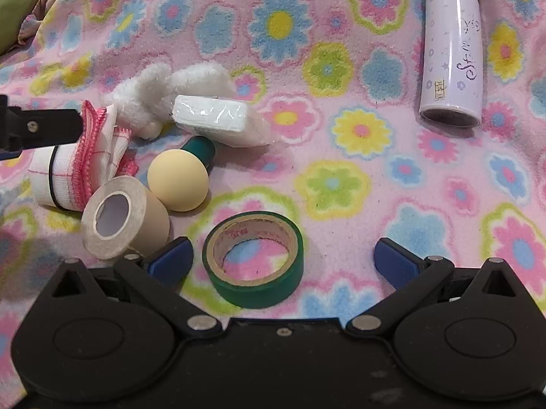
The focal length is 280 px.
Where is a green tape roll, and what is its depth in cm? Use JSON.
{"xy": [264, 291], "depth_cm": 11.4}
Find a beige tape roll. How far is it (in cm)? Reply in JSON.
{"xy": [123, 217], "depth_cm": 12.7}
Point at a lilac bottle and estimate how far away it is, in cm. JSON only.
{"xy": [452, 73], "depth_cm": 20.8}
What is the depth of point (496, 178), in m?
0.182
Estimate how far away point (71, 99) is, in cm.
25.7
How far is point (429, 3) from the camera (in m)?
0.229
